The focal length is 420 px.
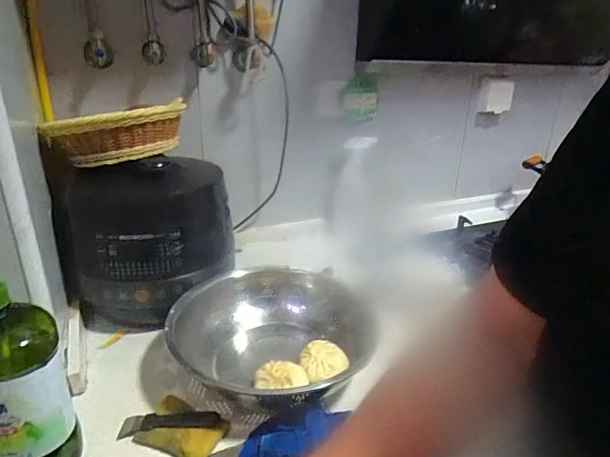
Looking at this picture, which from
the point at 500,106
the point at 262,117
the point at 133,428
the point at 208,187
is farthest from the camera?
the point at 500,106

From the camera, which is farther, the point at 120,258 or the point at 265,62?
the point at 265,62

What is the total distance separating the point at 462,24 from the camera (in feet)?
4.958

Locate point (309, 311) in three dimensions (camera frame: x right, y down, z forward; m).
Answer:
(0.009, 0.156, 0.778)

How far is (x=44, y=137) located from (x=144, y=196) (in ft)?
0.610

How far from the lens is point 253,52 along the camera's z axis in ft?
2.787

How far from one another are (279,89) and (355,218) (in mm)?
462

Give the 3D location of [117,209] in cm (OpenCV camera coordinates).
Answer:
(-31.1, -3.1, 68.9)

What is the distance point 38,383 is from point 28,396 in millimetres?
14

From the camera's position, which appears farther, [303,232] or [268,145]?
[268,145]

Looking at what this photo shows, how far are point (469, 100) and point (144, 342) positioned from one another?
1.093 m

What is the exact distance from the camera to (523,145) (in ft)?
4.544

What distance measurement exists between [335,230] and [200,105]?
0.513 m

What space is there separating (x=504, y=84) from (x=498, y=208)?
0.416m

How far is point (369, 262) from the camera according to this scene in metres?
1.336

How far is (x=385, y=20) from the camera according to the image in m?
1.183

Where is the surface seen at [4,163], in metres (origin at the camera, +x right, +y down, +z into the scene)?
(-0.351, -0.076, 0.485)

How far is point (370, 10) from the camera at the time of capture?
44.99 inches

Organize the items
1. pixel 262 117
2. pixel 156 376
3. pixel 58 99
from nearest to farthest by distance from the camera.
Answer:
pixel 156 376, pixel 58 99, pixel 262 117

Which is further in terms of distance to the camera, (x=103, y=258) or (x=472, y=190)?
(x=472, y=190)

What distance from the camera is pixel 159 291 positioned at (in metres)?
0.698

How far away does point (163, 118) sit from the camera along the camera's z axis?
0.708m

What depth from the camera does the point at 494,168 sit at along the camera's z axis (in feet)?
4.579
